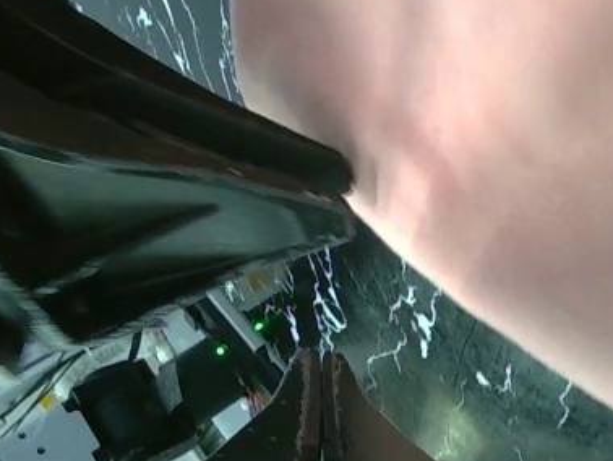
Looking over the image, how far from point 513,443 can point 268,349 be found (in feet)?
0.895

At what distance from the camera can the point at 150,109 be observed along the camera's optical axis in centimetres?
15.3

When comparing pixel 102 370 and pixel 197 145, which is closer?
pixel 197 145

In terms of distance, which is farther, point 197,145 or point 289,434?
point 197,145

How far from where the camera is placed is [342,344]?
1.097ft

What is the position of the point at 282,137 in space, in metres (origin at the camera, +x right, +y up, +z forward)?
(-0.006, 0.023, 0.163)

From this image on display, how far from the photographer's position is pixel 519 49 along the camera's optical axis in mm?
131

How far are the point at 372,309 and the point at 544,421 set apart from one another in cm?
9.5

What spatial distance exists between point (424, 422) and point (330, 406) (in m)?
0.207

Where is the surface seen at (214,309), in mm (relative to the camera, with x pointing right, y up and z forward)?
(-80, -69, 554)

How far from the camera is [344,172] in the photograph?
172 millimetres

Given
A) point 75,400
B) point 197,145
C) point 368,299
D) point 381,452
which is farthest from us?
point 75,400

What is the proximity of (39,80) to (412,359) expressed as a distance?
18.6 centimetres

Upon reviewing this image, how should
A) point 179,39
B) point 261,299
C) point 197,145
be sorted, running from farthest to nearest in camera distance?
point 261,299
point 179,39
point 197,145

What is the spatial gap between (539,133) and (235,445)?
9.4cm

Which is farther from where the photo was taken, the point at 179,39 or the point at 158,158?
the point at 179,39

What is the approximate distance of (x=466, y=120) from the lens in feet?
0.506

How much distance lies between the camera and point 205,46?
0.958ft

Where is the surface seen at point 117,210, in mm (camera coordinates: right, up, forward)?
(-44, 5, 150)

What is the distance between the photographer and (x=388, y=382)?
307 millimetres

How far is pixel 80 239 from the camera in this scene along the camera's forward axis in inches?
6.09

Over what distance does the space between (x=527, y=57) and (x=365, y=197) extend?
3.42 inches

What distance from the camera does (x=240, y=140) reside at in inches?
6.32
